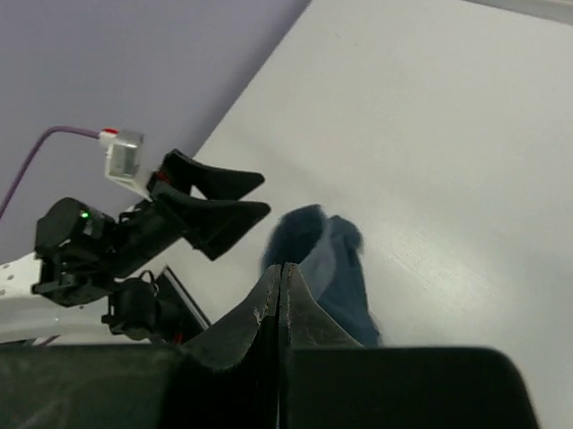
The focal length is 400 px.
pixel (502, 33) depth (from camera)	0.61 metres.
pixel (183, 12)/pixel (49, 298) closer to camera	Pixel (49, 298).
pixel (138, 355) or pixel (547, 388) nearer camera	Pixel (138, 355).
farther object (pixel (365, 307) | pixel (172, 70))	Pixel (172, 70).
